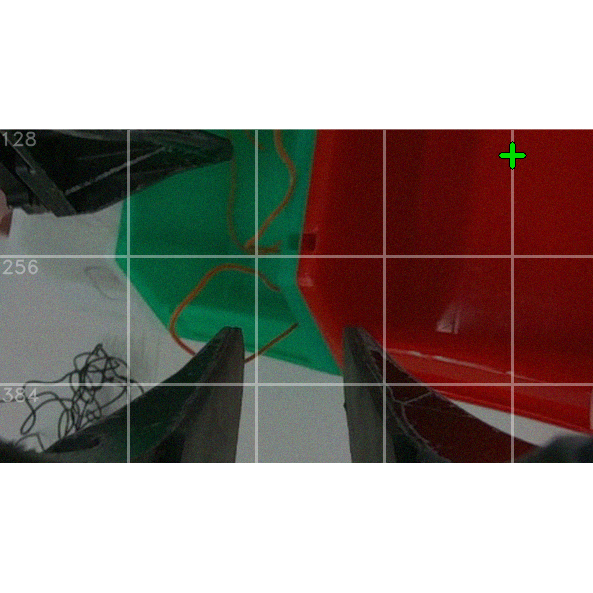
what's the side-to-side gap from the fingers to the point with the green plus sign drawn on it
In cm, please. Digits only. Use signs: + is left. -10.0
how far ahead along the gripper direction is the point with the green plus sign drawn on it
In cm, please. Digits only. 12.0
